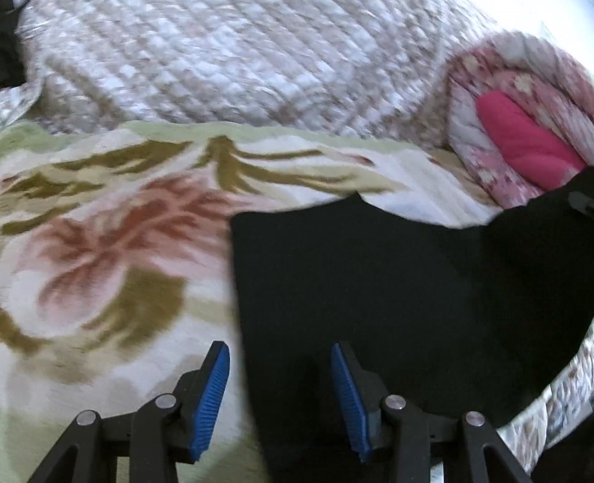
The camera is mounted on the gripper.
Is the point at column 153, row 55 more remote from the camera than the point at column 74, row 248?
Yep

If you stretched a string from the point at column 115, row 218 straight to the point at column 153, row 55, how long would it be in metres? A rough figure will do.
Around 0.32 m

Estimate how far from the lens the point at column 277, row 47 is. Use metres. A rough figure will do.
Around 0.40 m

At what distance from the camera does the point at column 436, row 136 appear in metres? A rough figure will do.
Around 0.57 m

